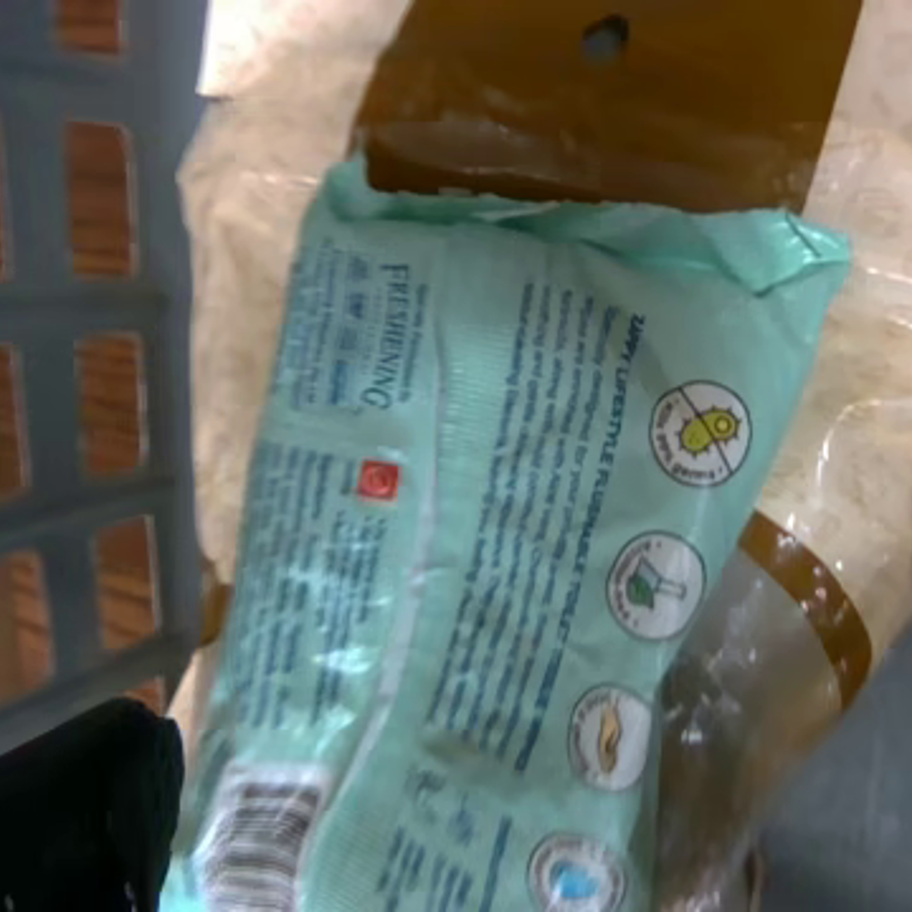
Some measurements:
Query: how far r the fingers from the teal pouch @ [545, 353]
(in cm) Just the number.
Result: 4.9
